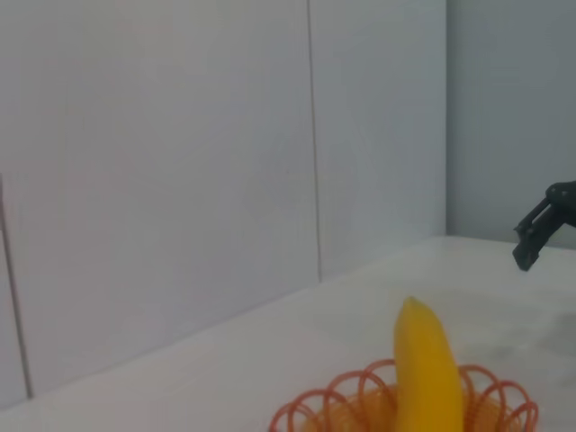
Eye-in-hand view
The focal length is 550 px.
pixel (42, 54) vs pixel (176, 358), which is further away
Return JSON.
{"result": "pixel (176, 358)"}
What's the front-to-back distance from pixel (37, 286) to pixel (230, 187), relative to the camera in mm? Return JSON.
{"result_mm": 145}
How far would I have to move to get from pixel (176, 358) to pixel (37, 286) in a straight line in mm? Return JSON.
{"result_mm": 146}
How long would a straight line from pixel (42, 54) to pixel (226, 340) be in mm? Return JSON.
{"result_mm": 313}
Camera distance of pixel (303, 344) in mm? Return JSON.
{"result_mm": 543}
